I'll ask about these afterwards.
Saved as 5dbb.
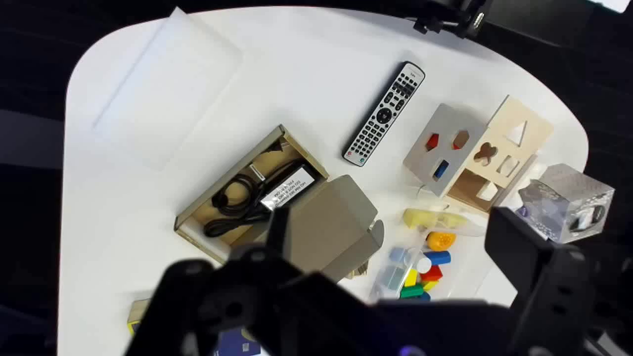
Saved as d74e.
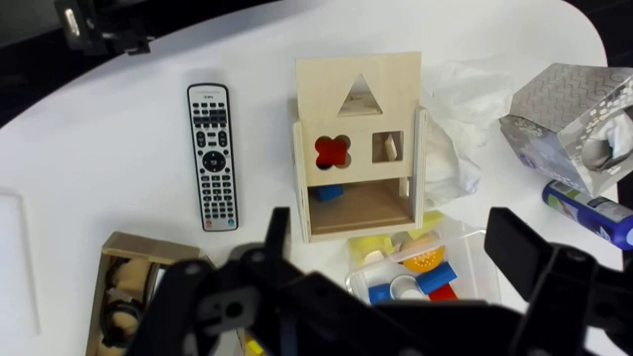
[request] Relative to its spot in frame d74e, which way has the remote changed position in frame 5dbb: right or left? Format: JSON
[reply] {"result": "right"}
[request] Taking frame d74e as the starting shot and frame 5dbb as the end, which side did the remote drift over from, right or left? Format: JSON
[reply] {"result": "left"}
